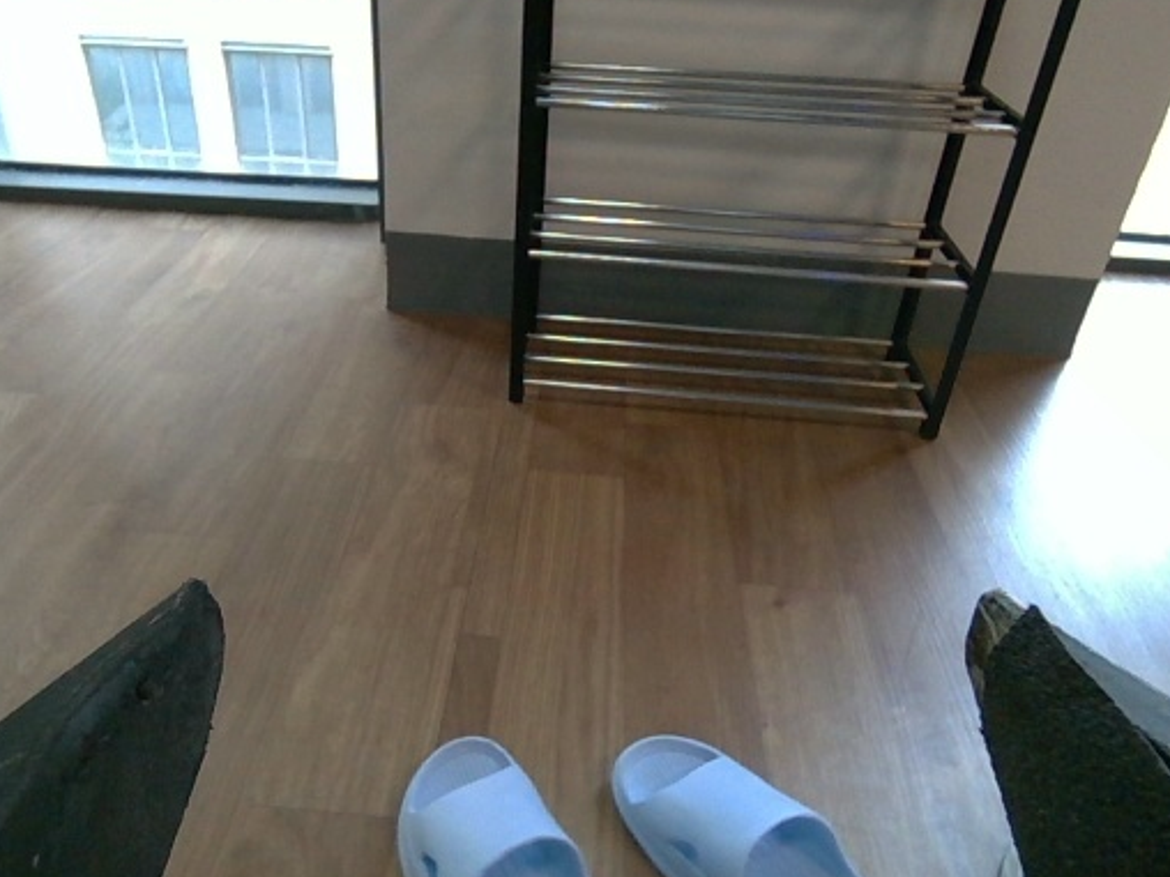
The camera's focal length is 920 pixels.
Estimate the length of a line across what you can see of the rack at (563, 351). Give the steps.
True size ~ 50.4 cm
Opposite edges: (519, 125), (1032, 146)
Apparent size = sqrt((1032 - 519)**2 + (146 - 125)**2) = 513 px
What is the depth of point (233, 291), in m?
1.343
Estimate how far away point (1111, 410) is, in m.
1.075
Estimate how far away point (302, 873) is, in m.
0.601
